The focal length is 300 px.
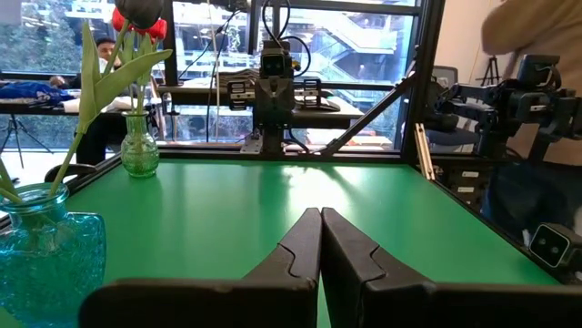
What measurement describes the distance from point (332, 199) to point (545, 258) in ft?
1.048

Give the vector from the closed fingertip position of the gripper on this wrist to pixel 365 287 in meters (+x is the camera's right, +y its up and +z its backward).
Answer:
(0.004, -0.005, 0.052)

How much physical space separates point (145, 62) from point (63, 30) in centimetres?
358.8

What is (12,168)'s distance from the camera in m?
2.736

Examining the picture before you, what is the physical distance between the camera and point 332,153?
2.538 feet

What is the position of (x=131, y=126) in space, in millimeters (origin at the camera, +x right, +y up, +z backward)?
(-329, 82, -593)

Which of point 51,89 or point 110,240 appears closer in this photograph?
point 110,240

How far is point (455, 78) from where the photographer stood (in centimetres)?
281.4

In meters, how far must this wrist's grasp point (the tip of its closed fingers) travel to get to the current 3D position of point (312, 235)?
0.032

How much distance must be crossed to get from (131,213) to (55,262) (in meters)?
0.242

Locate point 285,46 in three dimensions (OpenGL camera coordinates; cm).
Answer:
(-1.8, 25.4, -61.9)

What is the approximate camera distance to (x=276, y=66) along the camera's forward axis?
577mm

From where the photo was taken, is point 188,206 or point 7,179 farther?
point 188,206

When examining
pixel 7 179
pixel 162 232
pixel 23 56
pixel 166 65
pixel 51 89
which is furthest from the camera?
pixel 23 56

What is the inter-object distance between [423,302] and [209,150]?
0.778 metres

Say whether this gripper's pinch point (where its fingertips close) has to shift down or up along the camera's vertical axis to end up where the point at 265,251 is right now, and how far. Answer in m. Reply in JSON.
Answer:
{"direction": "down", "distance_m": 0.095}

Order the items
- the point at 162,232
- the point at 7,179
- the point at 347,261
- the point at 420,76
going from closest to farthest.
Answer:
the point at 347,261, the point at 7,179, the point at 162,232, the point at 420,76

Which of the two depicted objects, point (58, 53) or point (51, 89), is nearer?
point (51, 89)

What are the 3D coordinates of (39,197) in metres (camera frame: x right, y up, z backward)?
(-0.210, -0.025, -0.241)

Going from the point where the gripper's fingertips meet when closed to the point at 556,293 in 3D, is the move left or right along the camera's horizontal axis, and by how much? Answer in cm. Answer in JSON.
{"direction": "right", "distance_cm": 2.1}

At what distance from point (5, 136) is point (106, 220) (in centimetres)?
366.8

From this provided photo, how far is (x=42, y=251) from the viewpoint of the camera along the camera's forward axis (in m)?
0.239

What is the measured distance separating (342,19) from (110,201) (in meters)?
3.164

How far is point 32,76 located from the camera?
2955 millimetres

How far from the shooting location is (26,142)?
3073mm

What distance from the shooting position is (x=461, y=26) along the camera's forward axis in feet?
9.725

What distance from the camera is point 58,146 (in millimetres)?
3145
